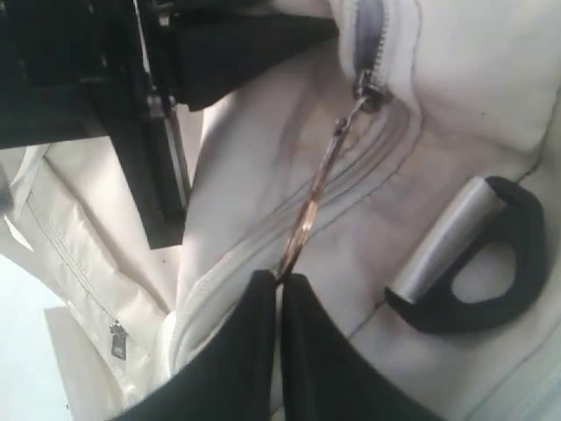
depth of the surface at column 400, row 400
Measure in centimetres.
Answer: 6.5cm
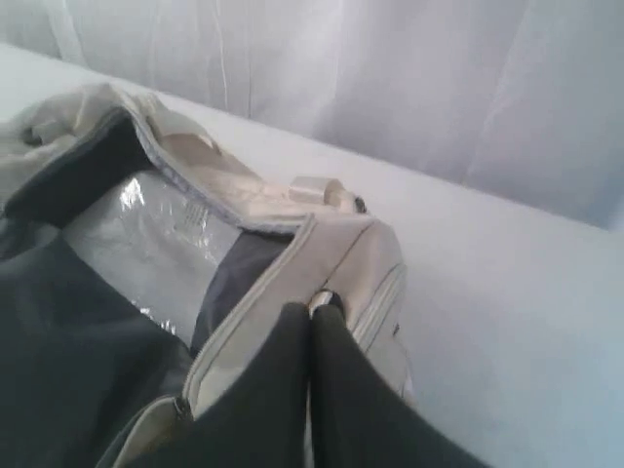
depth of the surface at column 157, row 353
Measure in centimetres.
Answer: 40.0cm
